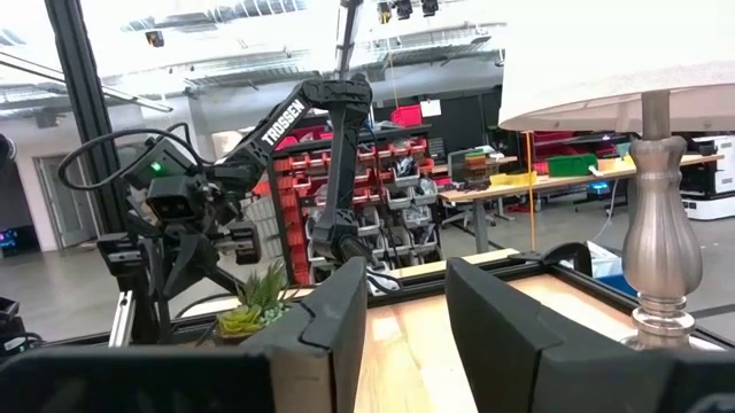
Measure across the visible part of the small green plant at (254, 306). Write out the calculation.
Real span: about 11.7 cm
Edge pixels: (223, 337), (284, 277)
Apparent span = sqrt((284 - 223)^2 + (337 - 277)^2) = 86 px
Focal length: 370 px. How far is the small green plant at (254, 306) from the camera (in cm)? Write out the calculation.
Depth = focal length * real span / apparent span = 370 * 11.7 / 86 = 50.3 cm
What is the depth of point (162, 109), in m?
4.87
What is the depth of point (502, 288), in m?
0.08
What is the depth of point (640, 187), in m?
0.33
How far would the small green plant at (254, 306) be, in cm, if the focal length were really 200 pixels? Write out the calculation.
Depth = focal length * real span / apparent span = 200 * 11.7 / 86 = 27.2 cm
